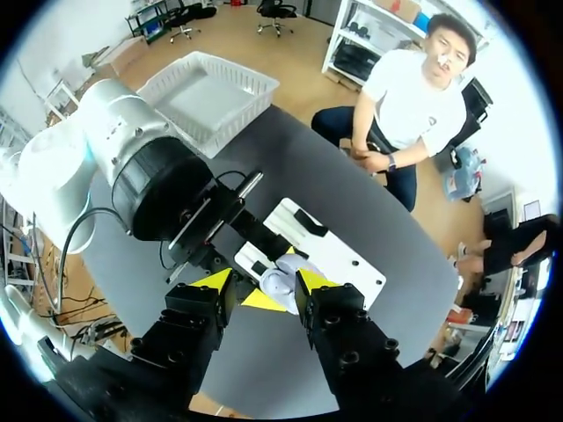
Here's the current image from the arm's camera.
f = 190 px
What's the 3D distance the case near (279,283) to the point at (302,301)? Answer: 2.1in.
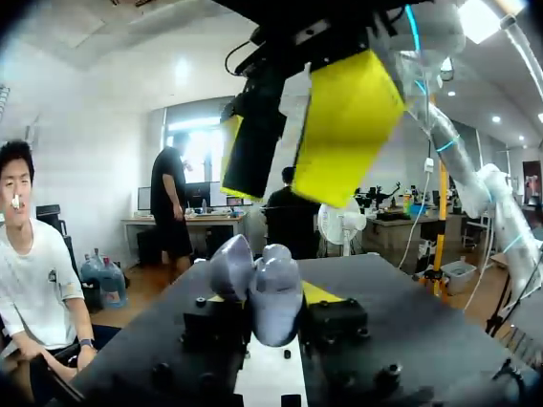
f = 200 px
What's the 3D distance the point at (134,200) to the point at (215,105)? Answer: 76.5in.
